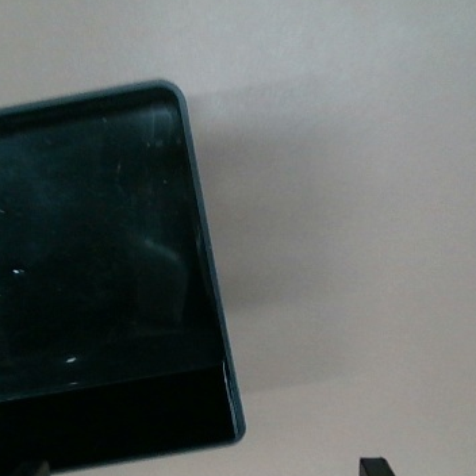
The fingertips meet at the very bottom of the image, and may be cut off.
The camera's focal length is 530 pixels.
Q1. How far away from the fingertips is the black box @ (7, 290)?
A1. 0.323 m in a straight line.

